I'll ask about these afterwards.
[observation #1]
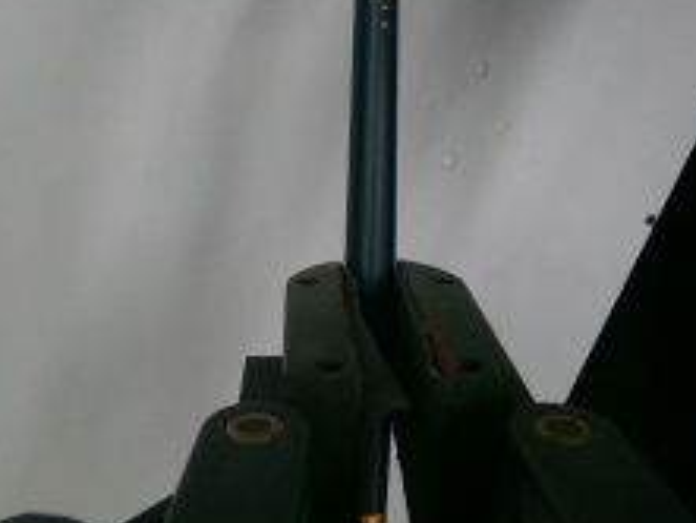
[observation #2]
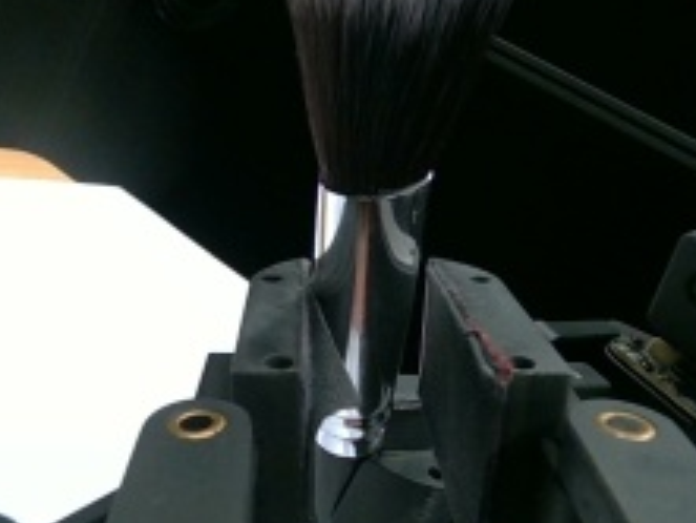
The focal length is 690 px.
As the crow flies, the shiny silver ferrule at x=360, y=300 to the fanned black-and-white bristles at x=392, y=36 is 3.2 cm.
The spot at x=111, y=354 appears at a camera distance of 37.3 cm.
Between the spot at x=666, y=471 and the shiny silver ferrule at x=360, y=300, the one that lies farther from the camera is the shiny silver ferrule at x=360, y=300.
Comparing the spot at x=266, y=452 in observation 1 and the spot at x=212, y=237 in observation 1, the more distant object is the spot at x=212, y=237 in observation 1.
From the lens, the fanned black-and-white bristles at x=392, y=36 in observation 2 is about 7.5 cm away.
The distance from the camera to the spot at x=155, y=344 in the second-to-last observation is 16.2 cm.
